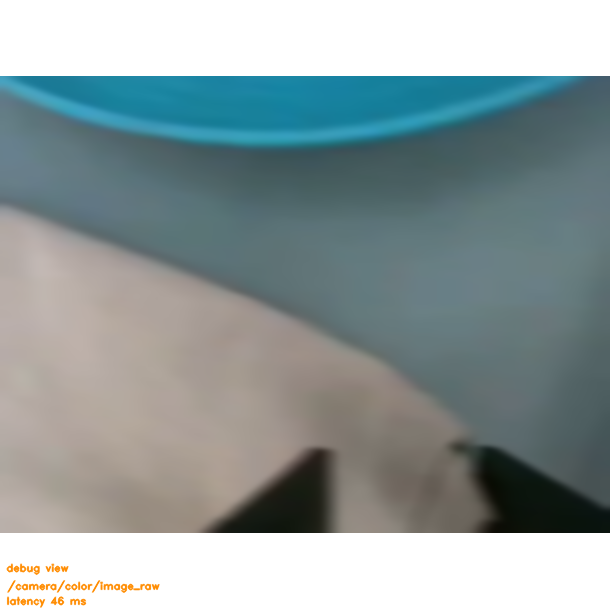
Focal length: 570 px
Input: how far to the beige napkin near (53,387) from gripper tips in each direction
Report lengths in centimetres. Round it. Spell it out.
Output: eight centimetres to the left, one centimetre up and two centimetres forward
